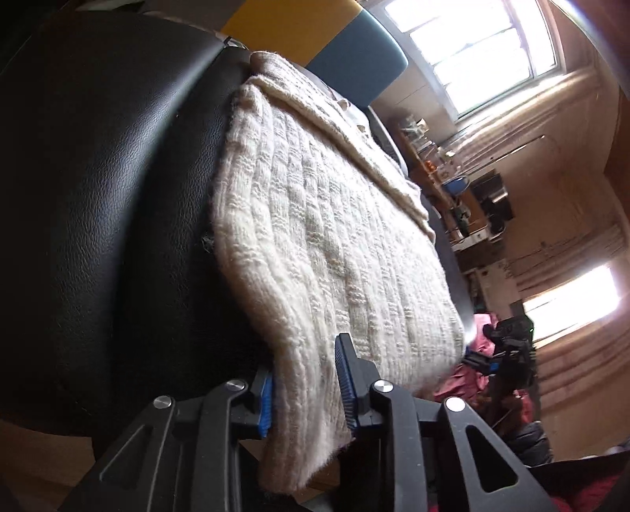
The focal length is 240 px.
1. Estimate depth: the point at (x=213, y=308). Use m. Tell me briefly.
0.121 meters from the camera.
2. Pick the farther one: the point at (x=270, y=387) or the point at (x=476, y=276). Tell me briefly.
The point at (x=476, y=276).
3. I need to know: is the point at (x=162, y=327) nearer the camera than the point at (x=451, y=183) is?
Yep.
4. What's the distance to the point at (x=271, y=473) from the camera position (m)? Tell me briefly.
Depth: 0.085 meters.
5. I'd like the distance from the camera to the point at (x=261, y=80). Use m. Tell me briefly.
Roughly 0.195 meters from the viewpoint.
